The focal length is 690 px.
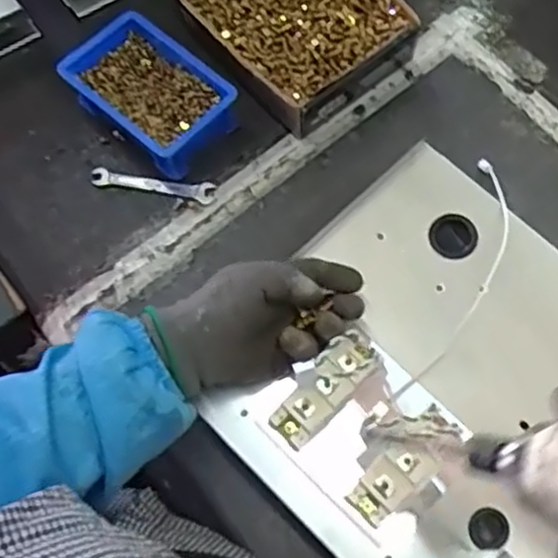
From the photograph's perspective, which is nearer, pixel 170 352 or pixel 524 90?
pixel 170 352

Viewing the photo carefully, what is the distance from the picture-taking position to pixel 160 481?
1.970ft

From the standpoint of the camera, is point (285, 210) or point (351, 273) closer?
point (351, 273)

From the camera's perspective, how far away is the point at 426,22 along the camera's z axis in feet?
2.45

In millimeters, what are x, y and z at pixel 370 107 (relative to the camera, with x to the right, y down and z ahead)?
(96, -179, 710)

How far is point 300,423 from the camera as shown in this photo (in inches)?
20.12

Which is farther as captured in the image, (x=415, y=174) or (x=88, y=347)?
(x=415, y=174)

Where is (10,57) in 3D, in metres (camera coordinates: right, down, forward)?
(-0.275, -0.232, 0.759)

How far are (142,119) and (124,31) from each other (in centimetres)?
9.0

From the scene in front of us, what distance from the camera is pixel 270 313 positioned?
51.2 centimetres

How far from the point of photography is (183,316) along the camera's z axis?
1.635 ft

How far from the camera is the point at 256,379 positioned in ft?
1.74

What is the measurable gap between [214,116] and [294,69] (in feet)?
0.33

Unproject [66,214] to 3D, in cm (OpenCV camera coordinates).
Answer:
(-20.2, -6.3, 70.2)

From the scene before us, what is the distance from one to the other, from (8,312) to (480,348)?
0.43 m

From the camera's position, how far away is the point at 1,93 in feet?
2.48

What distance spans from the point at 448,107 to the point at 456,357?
11.45 inches

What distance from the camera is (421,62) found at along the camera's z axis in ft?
2.37

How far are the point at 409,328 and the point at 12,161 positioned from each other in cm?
43.3

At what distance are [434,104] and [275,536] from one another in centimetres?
44.7

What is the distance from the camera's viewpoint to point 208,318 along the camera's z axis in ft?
1.64

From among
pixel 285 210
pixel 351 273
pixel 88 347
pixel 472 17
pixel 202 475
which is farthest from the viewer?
pixel 472 17

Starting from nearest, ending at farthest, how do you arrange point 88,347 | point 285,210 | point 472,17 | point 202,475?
point 88,347 < point 202,475 < point 285,210 < point 472,17
